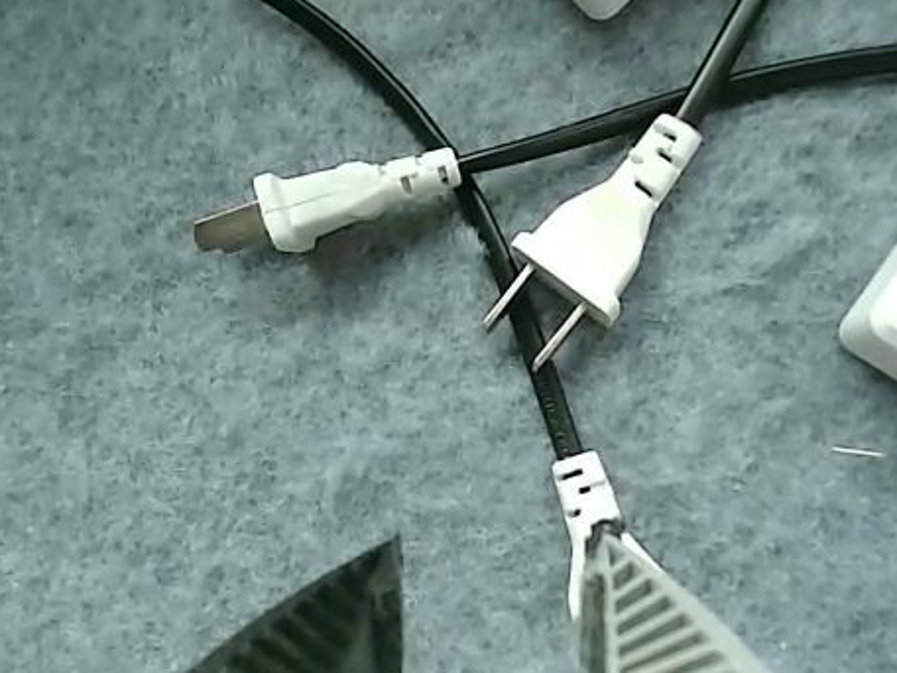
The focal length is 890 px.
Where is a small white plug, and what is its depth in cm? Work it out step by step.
Location: (585, 248)
Edge pixels: (549, 216), (639, 260)
Size in pixels = √((639 − 549)² + (260 − 216)²) = 100 px
Physical size ≈ 1.9 cm
Depth = focal length × physical size ÷ size in pixels = 890 × 1.9 ÷ 100 = 16.9 cm
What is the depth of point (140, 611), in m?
0.193
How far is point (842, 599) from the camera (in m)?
0.163
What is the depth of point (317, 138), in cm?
19.0
